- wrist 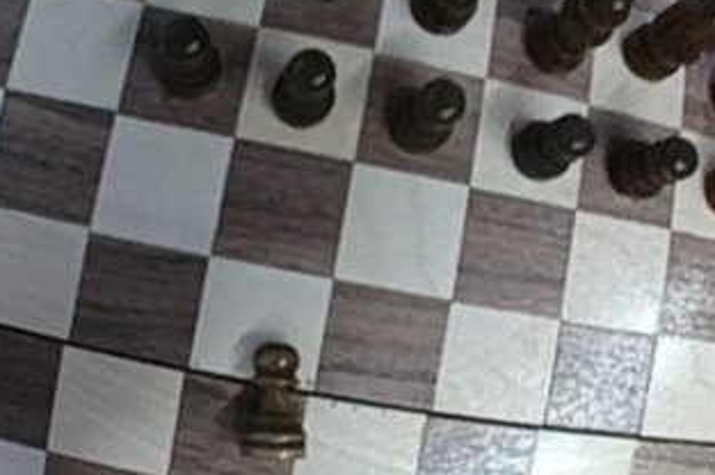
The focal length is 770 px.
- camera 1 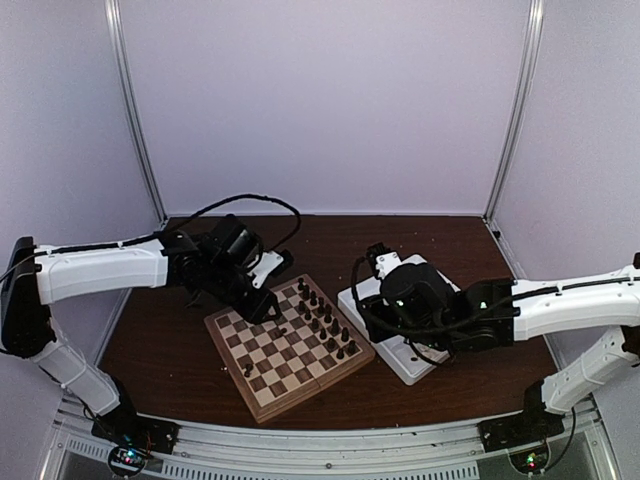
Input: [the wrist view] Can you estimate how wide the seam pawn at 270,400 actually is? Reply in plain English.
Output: The real-world width of the seam pawn at 270,400 is close to 1.6 centimetres.
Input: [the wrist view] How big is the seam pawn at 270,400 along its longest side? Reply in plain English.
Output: The object referred to as the seam pawn at 270,400 is roughly 2.7 centimetres long.
